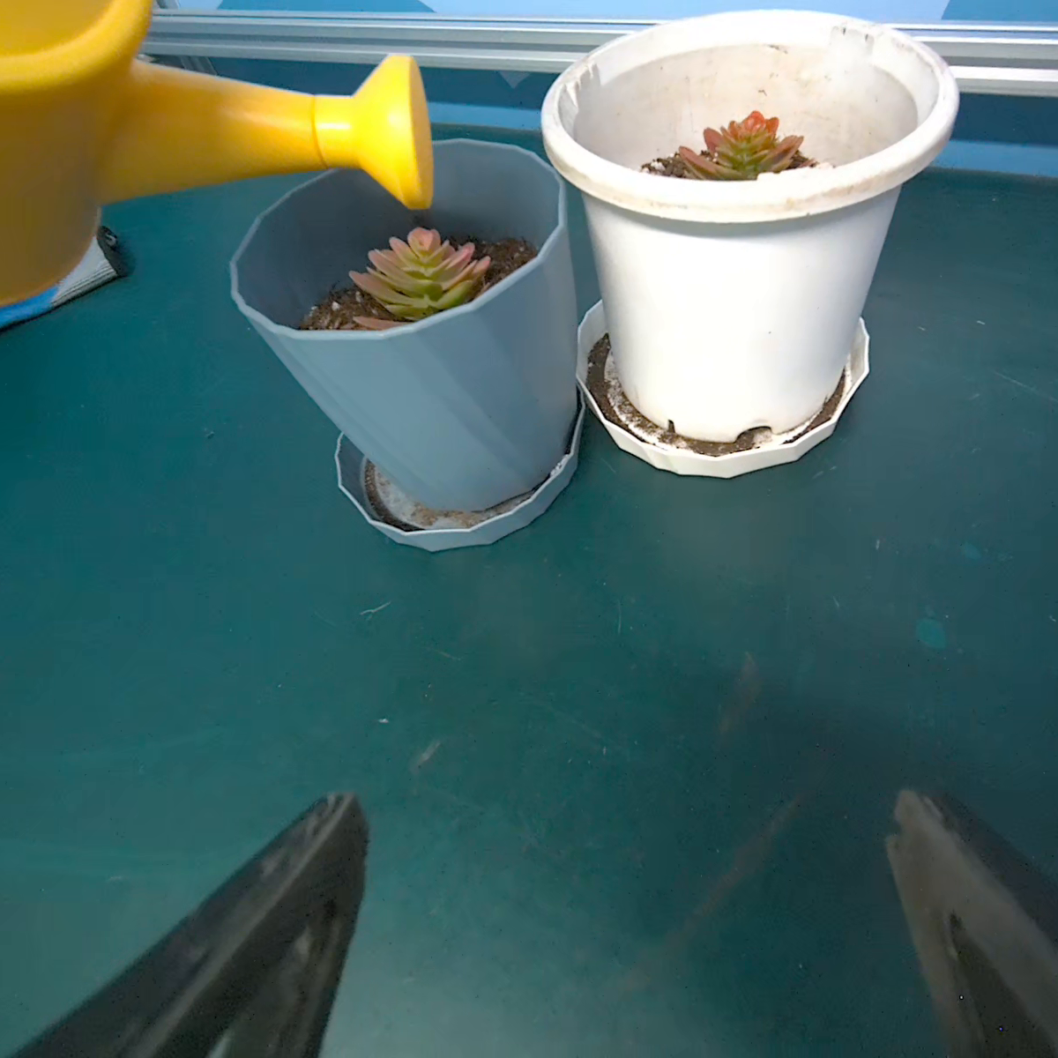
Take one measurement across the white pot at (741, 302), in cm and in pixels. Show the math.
True size ≈ 16.0 cm
Opposite edges: (540, 121), (875, 272)
Size in the image = √((875 - 540)² + (272 - 121)²) = 367 px
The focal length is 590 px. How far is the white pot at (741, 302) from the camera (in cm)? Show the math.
Depth = focal length × true size / size in the image = 590 × 16.0 / 367 = 25.7 cm
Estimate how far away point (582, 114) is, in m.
0.284
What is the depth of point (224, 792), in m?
0.255
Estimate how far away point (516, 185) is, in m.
0.292
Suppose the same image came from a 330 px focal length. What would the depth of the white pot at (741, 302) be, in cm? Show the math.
Depth = focal length × true size / size in the image = 330 × 16.0 / 367 = 14.4 cm
